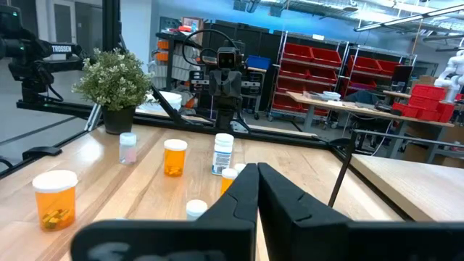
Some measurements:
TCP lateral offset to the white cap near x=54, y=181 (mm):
left by 234
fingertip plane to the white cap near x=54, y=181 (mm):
153
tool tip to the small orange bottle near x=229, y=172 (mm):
293
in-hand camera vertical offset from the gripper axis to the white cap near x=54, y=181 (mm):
down by 104
